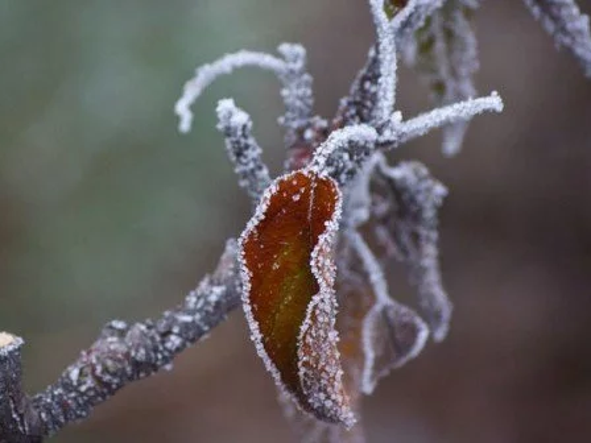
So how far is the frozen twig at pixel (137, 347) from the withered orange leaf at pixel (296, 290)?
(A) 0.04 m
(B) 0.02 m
(A)
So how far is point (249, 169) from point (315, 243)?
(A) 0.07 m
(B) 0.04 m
(B)
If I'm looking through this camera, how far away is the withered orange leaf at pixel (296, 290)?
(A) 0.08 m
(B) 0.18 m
(B)
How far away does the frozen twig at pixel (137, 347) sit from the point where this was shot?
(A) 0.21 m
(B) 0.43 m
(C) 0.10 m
(A)
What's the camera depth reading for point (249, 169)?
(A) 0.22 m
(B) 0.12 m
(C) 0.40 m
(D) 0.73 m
(A)
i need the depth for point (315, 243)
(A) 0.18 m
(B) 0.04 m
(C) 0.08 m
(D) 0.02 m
(A)
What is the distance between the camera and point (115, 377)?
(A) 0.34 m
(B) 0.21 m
(B)
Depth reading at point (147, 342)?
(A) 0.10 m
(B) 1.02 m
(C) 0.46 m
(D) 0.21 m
(D)
